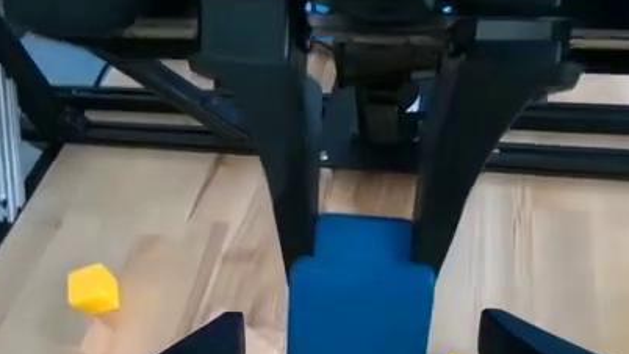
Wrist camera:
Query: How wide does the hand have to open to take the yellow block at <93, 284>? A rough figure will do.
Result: Approx. 0.04 meters.
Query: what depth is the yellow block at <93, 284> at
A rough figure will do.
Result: Approx. 0.42 meters.
